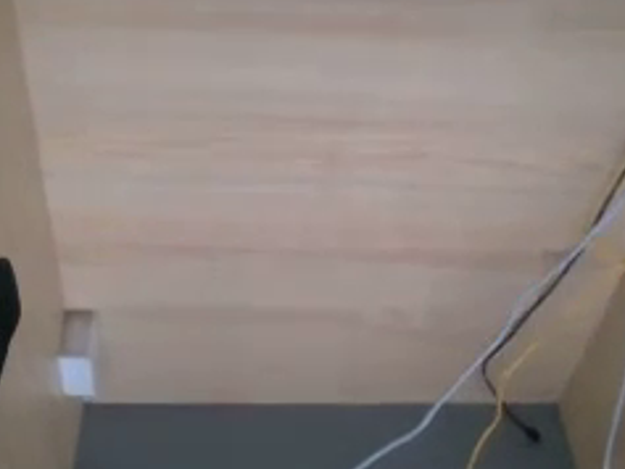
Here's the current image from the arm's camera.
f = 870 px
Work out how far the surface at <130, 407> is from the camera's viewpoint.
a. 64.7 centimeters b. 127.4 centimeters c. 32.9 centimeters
b. 127.4 centimeters
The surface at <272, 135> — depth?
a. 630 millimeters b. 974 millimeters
b. 974 millimeters
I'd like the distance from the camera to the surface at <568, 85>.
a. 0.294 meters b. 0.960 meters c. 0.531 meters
b. 0.960 meters
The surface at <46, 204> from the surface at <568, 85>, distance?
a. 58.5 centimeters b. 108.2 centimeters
a. 58.5 centimeters
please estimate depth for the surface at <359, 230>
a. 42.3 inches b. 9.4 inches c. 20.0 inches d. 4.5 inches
a. 42.3 inches
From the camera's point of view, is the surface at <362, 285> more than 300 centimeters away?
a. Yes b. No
b. No
